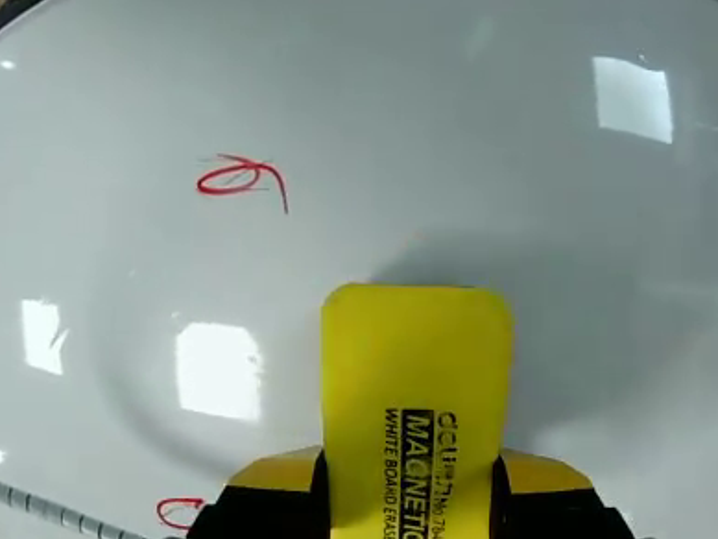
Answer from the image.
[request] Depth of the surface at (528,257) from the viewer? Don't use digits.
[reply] thirteen centimetres
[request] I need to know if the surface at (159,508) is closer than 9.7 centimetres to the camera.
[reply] no
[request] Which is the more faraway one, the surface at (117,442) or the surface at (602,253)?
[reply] the surface at (117,442)
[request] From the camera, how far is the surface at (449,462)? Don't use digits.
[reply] eight centimetres
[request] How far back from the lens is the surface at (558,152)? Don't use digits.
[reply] thirteen centimetres
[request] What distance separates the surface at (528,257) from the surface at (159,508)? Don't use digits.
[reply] twenty-one centimetres
